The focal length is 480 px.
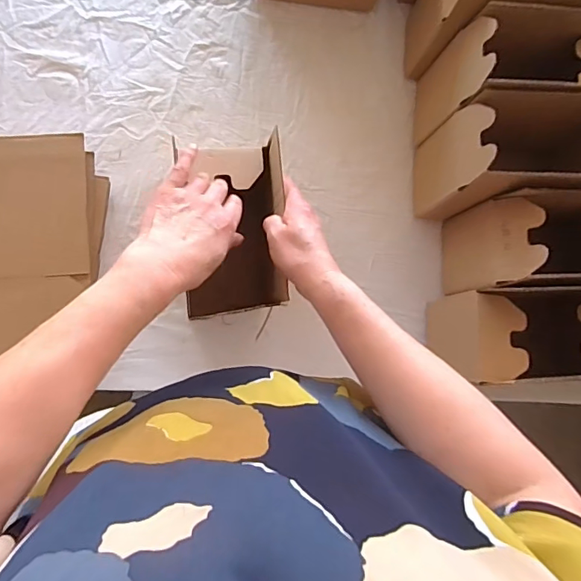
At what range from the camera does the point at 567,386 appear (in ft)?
2.980

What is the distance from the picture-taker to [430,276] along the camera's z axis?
716mm

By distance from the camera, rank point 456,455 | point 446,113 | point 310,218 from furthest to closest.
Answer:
point 446,113, point 310,218, point 456,455

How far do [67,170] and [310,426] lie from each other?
0.453 metres

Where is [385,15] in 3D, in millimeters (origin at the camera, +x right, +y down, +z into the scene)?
(148, -432, 725)

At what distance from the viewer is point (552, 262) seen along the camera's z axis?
2.207 ft

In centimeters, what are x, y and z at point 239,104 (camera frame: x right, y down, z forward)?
(-7.6, -27.7, 67.8)

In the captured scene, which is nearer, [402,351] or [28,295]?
[402,351]

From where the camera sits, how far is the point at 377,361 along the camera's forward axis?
1.339 feet

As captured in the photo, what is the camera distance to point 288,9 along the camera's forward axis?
2.300ft

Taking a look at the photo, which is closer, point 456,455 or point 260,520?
point 260,520

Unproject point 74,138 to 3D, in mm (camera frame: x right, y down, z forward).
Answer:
(-284, -200, 583)

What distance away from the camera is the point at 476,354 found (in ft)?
1.875

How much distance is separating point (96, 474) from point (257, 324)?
386 mm

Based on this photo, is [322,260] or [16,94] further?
[16,94]

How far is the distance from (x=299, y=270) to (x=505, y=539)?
0.800 feet

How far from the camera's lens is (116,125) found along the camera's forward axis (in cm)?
64.0

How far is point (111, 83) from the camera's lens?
0.641 metres

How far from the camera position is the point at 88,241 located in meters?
0.594

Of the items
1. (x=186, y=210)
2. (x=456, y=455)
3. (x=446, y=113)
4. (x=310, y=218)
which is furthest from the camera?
(x=446, y=113)

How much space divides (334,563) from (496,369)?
1.332 feet

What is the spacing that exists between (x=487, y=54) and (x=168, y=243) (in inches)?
17.24

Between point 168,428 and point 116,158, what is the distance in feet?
1.427
